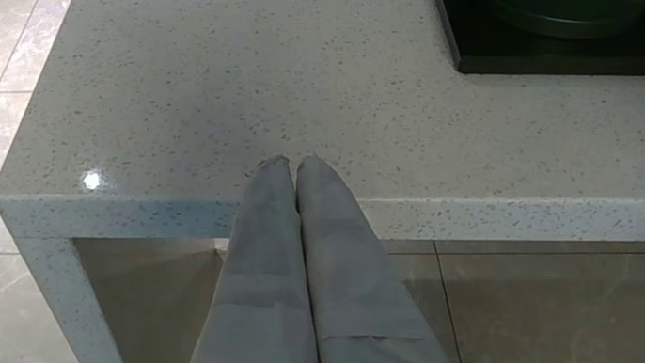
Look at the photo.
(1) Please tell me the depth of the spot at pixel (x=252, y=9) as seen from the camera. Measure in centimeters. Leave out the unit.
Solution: 50.7
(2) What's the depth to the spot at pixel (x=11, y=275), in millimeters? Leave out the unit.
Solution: 1271
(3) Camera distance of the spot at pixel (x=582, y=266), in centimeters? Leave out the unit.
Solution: 138.9
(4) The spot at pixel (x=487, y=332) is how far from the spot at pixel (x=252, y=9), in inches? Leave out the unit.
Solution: 37.8
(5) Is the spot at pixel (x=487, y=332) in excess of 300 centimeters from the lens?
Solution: No.
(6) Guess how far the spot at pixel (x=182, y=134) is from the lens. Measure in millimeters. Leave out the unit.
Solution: 398
